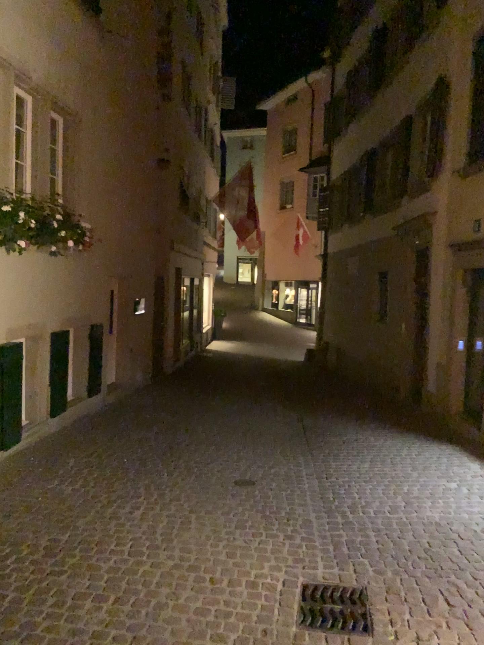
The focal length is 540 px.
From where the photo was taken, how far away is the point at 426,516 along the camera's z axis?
4141mm

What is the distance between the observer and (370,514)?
4188 mm

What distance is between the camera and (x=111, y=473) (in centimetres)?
490

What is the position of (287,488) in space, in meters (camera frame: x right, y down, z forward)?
(0.41, 1.52, 4.70)

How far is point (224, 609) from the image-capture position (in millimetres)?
2893

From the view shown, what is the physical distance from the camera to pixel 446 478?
4.97 metres

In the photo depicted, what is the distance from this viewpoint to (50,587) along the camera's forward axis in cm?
297

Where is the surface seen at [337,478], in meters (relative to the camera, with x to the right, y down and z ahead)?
(0.90, 1.51, 4.96)

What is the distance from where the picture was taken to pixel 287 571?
10.9ft

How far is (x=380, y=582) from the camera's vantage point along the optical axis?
3.23 metres

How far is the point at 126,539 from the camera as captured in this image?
11.8 ft

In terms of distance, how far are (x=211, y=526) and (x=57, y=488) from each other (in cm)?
145

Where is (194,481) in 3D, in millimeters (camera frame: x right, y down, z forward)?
(-419, 1482, 4785)

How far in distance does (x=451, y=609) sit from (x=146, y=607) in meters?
1.68
